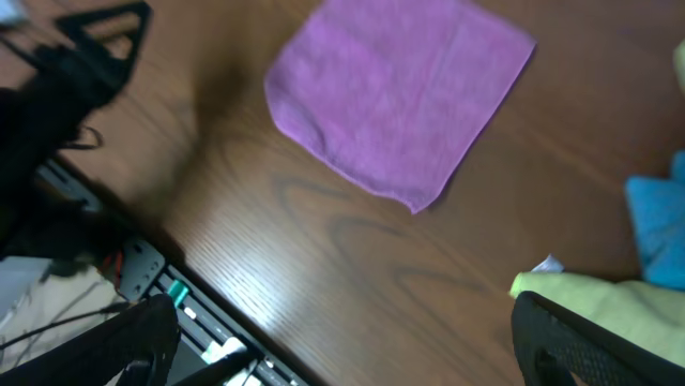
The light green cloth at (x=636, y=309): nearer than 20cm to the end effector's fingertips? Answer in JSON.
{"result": false}
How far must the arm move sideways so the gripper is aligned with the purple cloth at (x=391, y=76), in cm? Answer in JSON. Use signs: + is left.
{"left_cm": -6.9}
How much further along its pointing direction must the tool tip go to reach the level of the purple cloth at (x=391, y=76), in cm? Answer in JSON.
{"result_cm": 43.3}
